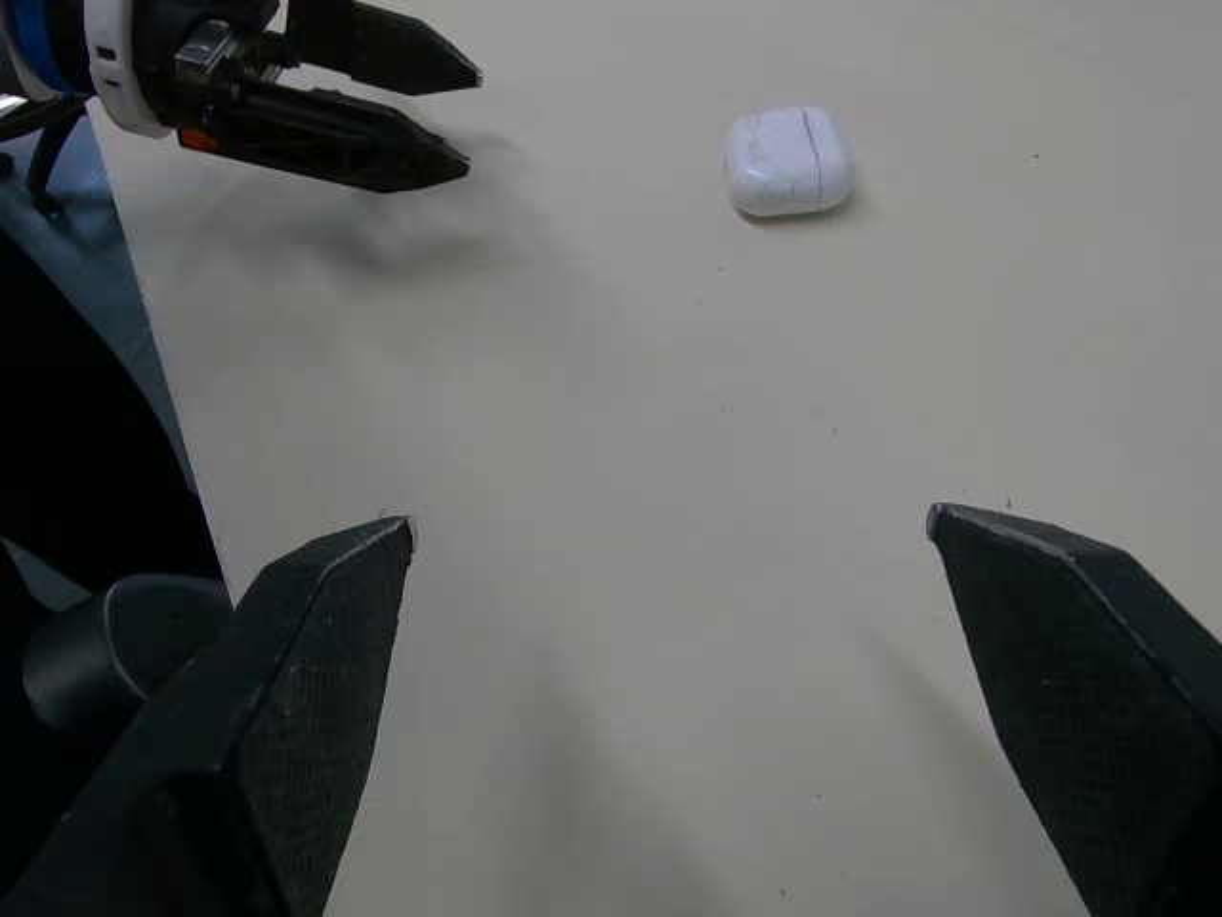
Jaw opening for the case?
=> 4.2 cm
